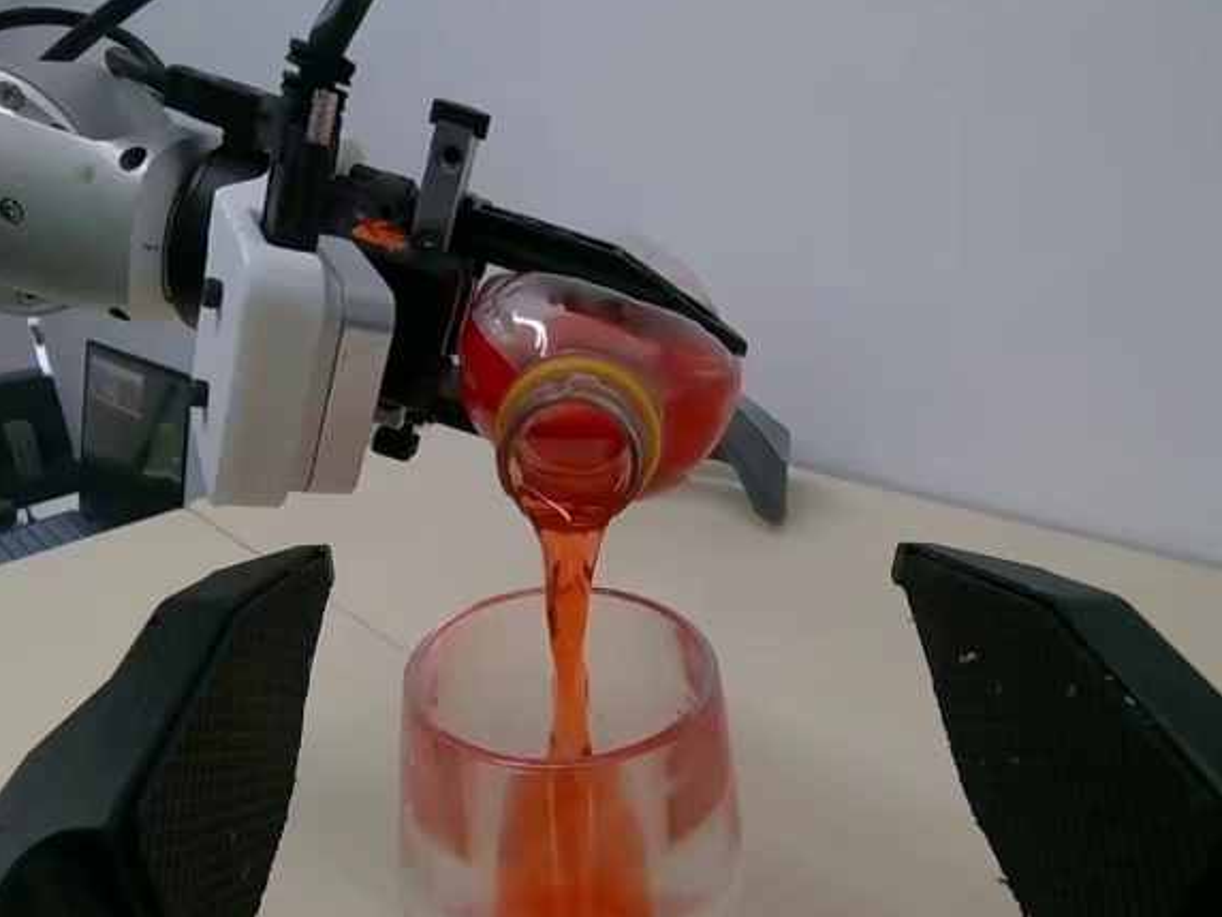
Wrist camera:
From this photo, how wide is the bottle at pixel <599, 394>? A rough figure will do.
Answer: 5 cm
